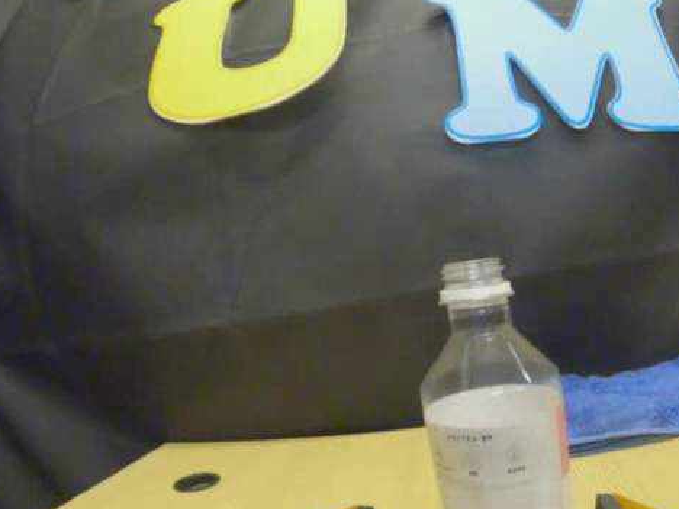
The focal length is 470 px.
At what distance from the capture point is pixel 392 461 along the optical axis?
1.522 feet

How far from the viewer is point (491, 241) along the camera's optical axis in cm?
54.4

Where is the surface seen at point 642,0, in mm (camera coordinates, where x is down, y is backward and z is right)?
(-499, -529, 435)

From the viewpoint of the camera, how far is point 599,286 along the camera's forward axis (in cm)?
51.3

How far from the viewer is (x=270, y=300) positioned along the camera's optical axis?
0.59 metres

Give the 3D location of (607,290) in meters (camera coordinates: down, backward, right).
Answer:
(0.047, -0.511, 0.335)

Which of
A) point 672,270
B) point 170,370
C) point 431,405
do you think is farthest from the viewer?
point 170,370

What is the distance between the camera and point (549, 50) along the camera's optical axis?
0.55 meters

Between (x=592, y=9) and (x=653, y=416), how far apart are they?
65.7cm

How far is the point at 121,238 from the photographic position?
2.106 ft

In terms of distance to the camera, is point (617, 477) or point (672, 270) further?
point (672, 270)

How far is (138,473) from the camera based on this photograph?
539mm

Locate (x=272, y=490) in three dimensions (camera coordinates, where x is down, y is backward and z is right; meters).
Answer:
(0.278, -0.436, -0.088)

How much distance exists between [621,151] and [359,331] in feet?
1.44

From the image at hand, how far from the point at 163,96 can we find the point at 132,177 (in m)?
0.15

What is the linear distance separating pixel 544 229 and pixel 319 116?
0.34 m

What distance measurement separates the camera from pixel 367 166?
582 millimetres

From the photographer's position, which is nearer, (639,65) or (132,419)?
(639,65)

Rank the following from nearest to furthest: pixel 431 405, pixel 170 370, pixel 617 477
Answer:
1. pixel 431 405
2. pixel 617 477
3. pixel 170 370

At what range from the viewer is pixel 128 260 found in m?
0.64

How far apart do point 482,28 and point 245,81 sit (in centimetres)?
34.2

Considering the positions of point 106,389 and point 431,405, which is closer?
point 431,405

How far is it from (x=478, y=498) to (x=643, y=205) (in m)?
0.52
